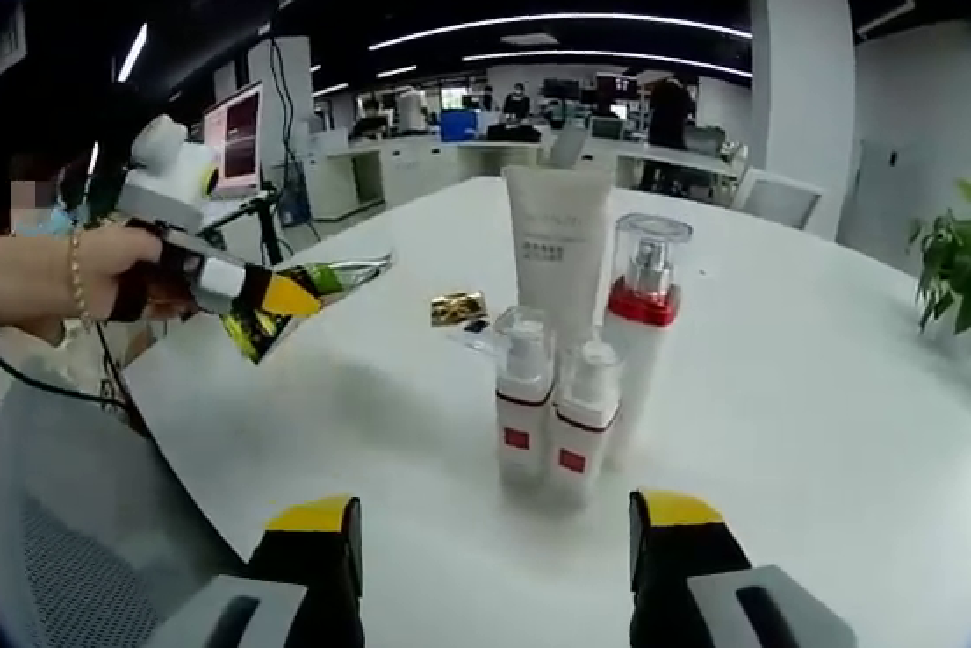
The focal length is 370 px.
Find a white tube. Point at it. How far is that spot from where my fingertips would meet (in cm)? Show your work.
Where the fingertips would meet: at (527, 488), depth: about 12.8 cm
White tube: at (561, 220), depth: about 19.4 cm
Forward = object depth - fingertip depth = 19.4 - 12.8 = 6.6 cm
Right of the fingertips: about 2.4 cm
Down from the fingertips: about -11.9 cm
Total distance = sqrt(forward^2 + right^2 + down^2) = sqrt(6.6^2 + 2.4^2 + (-11.9)^2) = 13.8 cm
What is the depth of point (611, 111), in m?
4.131
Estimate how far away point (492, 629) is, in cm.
15.7
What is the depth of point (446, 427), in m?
0.289
